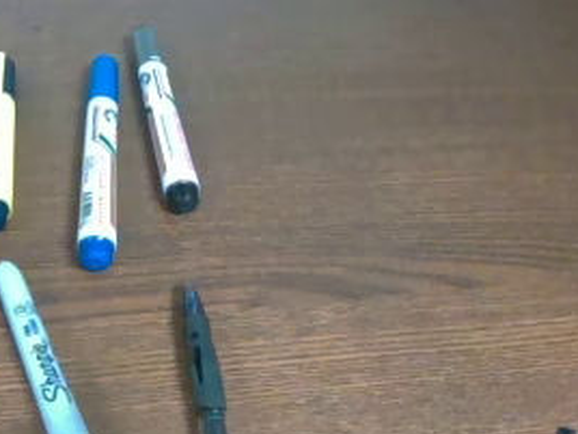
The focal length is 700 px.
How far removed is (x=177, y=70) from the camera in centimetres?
39.0

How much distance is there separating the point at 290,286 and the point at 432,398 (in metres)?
0.071

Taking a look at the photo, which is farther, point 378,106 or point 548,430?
point 378,106

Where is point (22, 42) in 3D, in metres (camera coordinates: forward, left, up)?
(0.388, 0.153, 0.100)

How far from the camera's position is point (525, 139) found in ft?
1.275

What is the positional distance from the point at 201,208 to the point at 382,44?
0.608 ft

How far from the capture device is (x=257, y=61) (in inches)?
15.97

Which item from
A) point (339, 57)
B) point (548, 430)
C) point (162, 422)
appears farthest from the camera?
point (339, 57)

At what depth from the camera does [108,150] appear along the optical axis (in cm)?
31.4

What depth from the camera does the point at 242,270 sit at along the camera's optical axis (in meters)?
0.295

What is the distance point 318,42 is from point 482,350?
0.731ft

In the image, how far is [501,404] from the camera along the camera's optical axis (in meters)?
0.270

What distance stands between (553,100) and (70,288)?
0.971ft

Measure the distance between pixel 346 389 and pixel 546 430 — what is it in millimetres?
74

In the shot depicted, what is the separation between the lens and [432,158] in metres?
0.367

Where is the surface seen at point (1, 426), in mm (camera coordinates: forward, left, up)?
(230, 98, -71)

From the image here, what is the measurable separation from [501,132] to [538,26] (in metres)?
0.129

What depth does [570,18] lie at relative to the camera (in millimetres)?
494

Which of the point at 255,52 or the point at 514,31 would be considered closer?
the point at 255,52

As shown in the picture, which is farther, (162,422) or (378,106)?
(378,106)

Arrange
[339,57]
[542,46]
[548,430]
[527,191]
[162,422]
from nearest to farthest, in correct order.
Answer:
[162,422] < [548,430] < [527,191] < [339,57] < [542,46]

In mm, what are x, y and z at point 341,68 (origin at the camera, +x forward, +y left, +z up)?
(414, -30, 87)

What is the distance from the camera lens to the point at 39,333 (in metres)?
0.249
